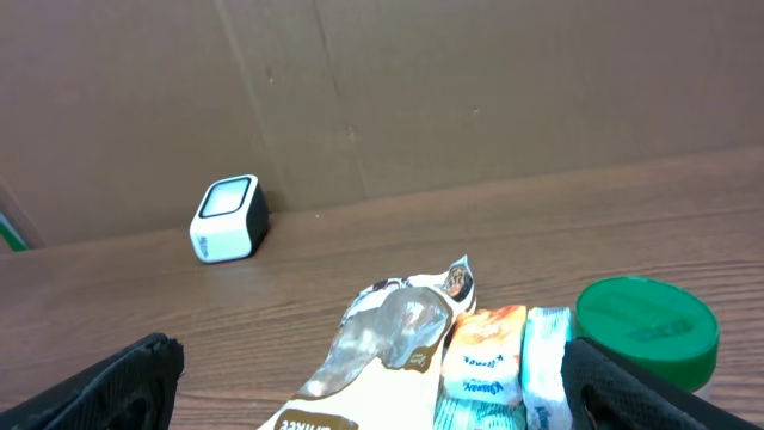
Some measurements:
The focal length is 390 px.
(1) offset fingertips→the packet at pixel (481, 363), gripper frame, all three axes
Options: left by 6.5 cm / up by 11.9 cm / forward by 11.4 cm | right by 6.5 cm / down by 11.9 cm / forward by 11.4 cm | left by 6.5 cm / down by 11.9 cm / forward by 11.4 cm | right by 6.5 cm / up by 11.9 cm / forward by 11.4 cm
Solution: right by 6.5 cm / down by 11.9 cm / forward by 11.4 cm
